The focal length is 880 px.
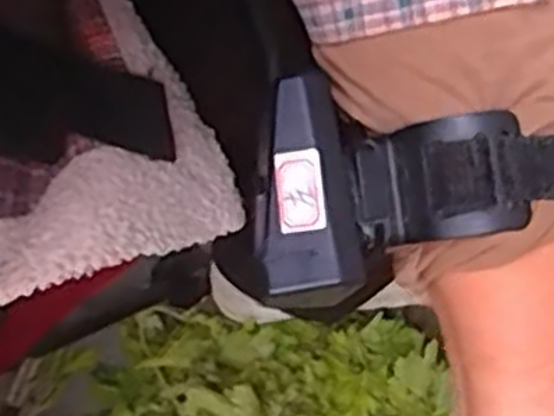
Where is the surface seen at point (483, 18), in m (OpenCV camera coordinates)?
(0.061, -0.056, 0.258)

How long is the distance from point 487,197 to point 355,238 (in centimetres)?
4.5

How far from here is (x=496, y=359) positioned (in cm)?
25.5

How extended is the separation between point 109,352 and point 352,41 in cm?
48.4

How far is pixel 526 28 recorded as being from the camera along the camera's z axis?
259 millimetres

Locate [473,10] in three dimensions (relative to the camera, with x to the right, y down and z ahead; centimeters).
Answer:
(5.8, -5.9, 25.9)

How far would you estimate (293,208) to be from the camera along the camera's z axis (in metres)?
0.275

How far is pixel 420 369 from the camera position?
64.6 centimetres

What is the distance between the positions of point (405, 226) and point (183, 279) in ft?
1.537

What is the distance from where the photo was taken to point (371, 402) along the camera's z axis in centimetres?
63.3

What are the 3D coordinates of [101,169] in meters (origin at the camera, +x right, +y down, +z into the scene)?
(-0.058, -0.013, 0.319)

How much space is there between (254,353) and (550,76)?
459 mm

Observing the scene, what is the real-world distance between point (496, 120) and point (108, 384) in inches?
19.93

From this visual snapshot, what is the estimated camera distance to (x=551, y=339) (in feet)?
0.822

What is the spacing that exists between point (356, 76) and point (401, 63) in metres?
0.021

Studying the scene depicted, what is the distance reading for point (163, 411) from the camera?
682mm

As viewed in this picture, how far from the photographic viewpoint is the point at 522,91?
25.7 cm

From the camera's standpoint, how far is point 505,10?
257 mm
